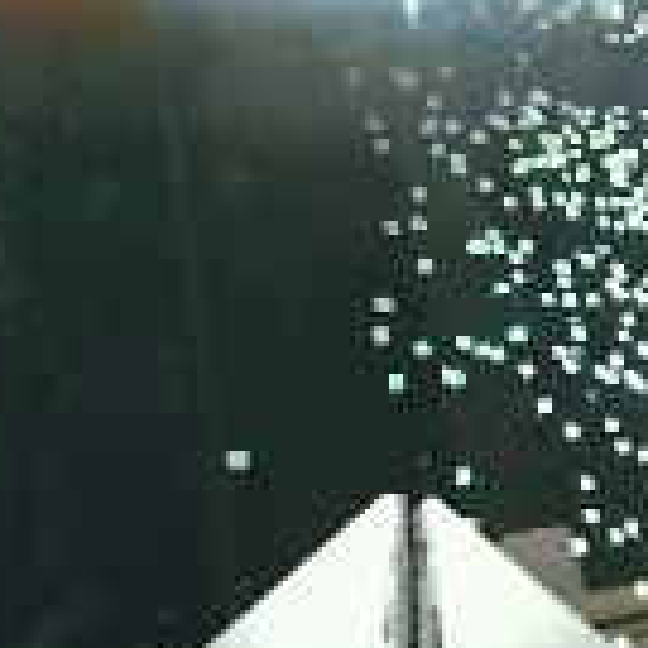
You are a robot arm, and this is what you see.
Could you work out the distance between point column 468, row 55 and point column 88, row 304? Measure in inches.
11.0 inches
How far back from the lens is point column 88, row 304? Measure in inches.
21.5 inches
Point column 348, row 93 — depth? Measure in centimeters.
64.2 centimeters
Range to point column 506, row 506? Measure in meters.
0.559 meters
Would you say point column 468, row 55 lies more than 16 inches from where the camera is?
yep
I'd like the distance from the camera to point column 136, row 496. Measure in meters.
0.515 meters
